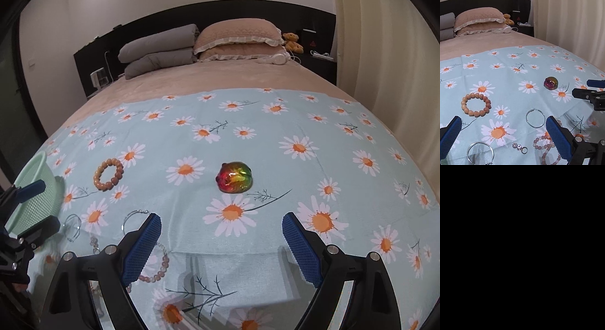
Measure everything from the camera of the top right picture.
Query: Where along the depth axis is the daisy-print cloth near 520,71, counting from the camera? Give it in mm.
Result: 354 mm.
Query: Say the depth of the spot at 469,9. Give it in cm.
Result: 110.7 cm.
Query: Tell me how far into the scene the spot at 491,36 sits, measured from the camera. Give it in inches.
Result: 34.7 in.
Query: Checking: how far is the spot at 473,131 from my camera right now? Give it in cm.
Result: 16.2 cm.
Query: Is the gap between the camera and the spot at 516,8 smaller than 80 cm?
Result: No.
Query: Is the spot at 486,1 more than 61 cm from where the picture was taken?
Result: Yes.
